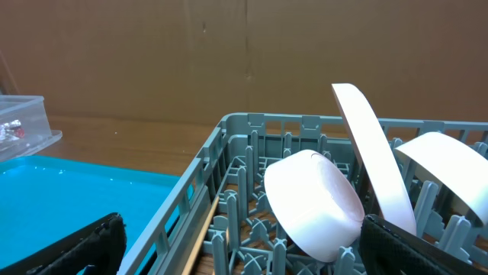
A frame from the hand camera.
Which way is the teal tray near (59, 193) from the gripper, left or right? left
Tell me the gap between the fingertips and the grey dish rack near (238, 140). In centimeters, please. 36 centimeters
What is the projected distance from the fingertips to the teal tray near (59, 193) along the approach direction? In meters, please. 0.26 meters
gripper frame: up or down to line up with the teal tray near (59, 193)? down
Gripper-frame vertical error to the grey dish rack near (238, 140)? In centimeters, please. 12 centimeters down
